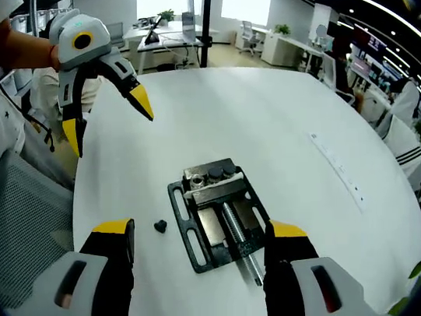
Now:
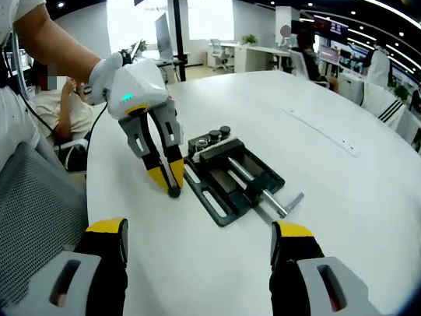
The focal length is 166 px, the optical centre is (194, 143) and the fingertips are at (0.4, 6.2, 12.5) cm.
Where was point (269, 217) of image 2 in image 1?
[249, 275]
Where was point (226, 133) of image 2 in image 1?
[228, 173]
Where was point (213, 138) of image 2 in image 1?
[212, 177]
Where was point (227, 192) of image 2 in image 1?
[211, 245]
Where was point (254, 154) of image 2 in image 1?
[256, 195]
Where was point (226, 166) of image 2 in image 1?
[219, 211]
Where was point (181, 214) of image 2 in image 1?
[162, 250]
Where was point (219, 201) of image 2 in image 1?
[202, 246]
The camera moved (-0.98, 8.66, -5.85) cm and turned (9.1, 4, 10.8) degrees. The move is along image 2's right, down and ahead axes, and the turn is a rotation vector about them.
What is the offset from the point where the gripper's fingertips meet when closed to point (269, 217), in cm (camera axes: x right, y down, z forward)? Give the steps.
Same point in image 1: (249, 275)
Lens distortion: too large to triangulate
Estimated depth ≈ 21.0 cm
Right of the camera ≈ 11.1 cm
Down from the camera ≈ 10.9 cm
Offset = (right, down, depth) - fingertips = (11.1, 10.9, 21.0) - (0.4, 6.2, 12.5) = (10.7, 4.7, 8.5) cm
Would closing now pinch that exact spot? no
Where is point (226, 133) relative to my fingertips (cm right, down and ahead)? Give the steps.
Same point in image 1: (228, 173)
Lens distortion: small
With the camera's turn undone = (228, 173) rotated by (-9.1, -4, -10.8) degrees = (225, 194)
Shift in y = 194 - 133 = 61 px
Pixels from centre = 194 - 143 = 51 px
Depth = (focal length * move down - pixels from centre * move ahead) / shift = (166 * 8.66 - 51 * (-5.85)) / 61 = (1437.56 - (-298.35)) / 61 = 1735.91 / 61 = 28.5 cm
Right of the camera = (x - centre x) * depth / focal length = (226 - 194) * 28.5 / 166 = 5.5 cm
Down from the camera = (y - centre y) * depth / focal length = (133 - 143) * 28.5 / 166 = -1.7 cm
Offset = (right, down, depth) - fingertips = (5.5, -1.7, 28.5) - (0.4, 6.2, 12.5) = (5.1, -7.9, 16.0) cm
Would closing now pinch that exact spot? no
